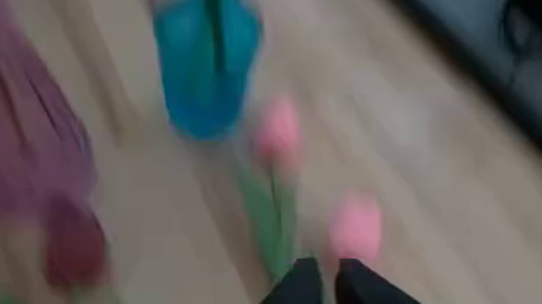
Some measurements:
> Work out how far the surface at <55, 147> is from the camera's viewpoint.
Roughly 259 millimeters
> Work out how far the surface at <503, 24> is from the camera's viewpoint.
Roughly 2125 millimeters
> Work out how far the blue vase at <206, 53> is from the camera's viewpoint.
Roughly 287 millimeters
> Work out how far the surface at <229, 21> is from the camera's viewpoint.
Roughly 289 millimeters
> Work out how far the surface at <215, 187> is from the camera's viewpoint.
Roughly 314 millimeters
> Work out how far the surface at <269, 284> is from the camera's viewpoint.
Roughly 272 millimeters
